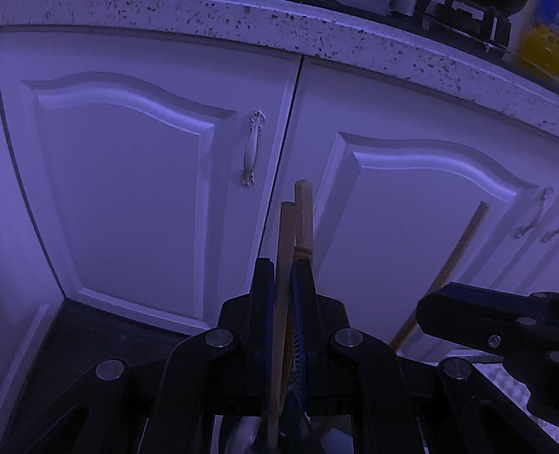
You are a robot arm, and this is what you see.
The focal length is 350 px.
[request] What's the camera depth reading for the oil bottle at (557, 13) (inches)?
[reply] 21.5
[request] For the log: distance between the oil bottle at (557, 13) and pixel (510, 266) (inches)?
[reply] 25.5
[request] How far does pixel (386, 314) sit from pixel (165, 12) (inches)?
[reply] 24.9
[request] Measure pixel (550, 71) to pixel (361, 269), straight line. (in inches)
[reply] 30.1
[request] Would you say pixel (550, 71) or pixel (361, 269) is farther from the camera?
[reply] pixel (550, 71)
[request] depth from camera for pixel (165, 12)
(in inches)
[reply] 11.6
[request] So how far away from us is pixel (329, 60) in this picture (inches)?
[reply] 13.6
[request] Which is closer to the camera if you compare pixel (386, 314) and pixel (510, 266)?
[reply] pixel (510, 266)
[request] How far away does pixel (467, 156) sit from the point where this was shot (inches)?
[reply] 16.1
